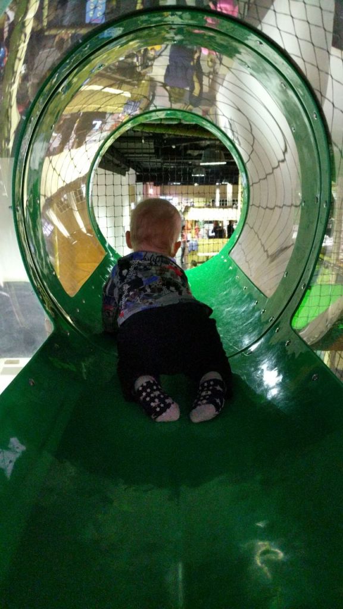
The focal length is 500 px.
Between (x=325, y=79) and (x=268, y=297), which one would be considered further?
(x=268, y=297)

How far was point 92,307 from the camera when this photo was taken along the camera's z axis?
211 centimetres

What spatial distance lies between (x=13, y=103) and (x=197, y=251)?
4.79 metres

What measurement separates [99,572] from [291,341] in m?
0.92

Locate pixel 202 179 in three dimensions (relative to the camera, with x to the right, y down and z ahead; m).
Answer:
(0.36, -1.45, 5.84)

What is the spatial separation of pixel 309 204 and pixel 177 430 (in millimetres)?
880

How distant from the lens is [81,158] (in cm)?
278

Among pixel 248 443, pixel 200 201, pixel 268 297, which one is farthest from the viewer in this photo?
pixel 200 201

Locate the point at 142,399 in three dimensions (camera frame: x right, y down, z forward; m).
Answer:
(-0.08, 0.25, 1.29)

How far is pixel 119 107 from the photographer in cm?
269

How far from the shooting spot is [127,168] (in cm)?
549

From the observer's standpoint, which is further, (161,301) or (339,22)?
(161,301)

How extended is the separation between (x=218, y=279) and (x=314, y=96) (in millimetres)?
1539

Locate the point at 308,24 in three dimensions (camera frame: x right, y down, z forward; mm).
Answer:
(348, -711, 1274)

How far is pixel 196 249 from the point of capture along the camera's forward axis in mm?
5914

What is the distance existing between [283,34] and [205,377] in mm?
940

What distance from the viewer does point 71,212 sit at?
2650mm

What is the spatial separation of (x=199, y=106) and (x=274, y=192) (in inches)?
31.0

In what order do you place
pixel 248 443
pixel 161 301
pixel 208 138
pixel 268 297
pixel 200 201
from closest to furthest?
1. pixel 248 443
2. pixel 161 301
3. pixel 268 297
4. pixel 208 138
5. pixel 200 201

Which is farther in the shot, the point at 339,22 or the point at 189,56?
the point at 189,56

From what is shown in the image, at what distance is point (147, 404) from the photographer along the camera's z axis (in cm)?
127

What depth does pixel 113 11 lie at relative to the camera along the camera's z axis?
1318 mm

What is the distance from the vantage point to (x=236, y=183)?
5.70m
